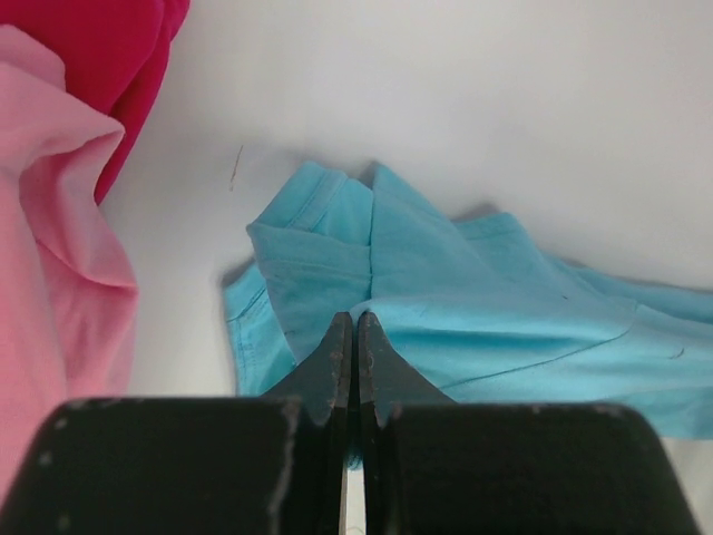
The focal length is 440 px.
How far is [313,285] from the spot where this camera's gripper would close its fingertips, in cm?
7.7

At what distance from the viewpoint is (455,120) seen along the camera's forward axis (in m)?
0.28

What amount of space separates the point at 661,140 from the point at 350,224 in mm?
306

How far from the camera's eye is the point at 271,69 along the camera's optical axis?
0.23 meters

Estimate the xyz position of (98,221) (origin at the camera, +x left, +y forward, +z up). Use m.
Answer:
(0.106, 0.175, 0.020)

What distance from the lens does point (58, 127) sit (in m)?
0.14

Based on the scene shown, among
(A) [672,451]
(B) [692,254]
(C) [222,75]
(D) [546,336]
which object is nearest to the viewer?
(C) [222,75]

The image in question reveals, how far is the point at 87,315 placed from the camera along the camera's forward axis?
0.553 ft

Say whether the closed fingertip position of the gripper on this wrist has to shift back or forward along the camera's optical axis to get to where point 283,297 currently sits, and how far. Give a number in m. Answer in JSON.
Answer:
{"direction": "forward", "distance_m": 0.064}

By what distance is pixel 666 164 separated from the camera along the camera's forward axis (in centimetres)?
38.3

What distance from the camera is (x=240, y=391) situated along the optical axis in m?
0.26

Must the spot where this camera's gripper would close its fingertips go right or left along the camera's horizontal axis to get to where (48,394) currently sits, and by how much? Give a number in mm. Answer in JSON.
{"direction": "left", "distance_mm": 108}

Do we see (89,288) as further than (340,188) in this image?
No

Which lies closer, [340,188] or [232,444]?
[232,444]

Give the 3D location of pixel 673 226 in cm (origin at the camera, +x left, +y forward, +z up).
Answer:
(-29.5, 40.6, 4.2)

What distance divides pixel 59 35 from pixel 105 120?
0.152 ft

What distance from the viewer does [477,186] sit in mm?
303

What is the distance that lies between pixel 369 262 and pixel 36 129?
0.515 feet

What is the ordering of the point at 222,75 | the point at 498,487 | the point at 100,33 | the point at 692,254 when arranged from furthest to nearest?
the point at 692,254
the point at 222,75
the point at 100,33
the point at 498,487

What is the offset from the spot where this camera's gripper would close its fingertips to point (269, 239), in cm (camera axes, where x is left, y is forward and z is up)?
(4.5, 7.3, 3.4)

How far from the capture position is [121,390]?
18.3 cm

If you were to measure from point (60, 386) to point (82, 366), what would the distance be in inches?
0.49

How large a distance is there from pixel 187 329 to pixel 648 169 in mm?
390

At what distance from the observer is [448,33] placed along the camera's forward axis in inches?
10.63

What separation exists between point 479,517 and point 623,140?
403 millimetres

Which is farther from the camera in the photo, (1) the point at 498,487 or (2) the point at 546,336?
(2) the point at 546,336

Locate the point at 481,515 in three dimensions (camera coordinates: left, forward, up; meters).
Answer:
(-0.008, 0.029, -0.017)
